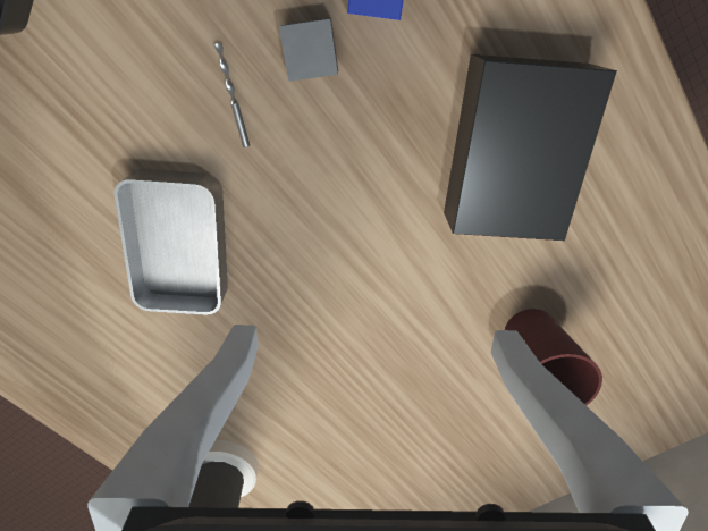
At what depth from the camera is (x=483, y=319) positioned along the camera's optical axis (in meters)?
0.51

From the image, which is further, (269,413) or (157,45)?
(269,413)

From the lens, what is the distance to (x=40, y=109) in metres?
0.41

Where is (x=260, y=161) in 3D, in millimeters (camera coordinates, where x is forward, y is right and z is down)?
(431, -83, -92)

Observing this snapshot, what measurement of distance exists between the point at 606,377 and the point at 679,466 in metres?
0.16

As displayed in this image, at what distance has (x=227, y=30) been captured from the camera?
381 mm

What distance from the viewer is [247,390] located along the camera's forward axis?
560 millimetres

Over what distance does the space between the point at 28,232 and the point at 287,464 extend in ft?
1.29

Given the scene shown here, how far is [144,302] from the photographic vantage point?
1.559 ft

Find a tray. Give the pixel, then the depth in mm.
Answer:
(173,241), 465 mm

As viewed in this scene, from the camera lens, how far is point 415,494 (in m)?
0.65

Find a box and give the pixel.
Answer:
[524,145]

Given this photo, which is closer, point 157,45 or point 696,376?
point 157,45

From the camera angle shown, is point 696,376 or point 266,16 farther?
point 696,376

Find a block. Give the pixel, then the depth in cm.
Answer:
(309, 49), 36.7 cm

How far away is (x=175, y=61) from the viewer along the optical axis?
392 millimetres

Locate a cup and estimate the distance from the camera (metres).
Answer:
[555,346], 0.437 metres

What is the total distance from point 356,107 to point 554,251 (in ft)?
0.78

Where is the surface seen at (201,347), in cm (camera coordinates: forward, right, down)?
(53.0, -16.6, 8.9)

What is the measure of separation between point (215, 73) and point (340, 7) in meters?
0.11

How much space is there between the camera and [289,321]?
514mm
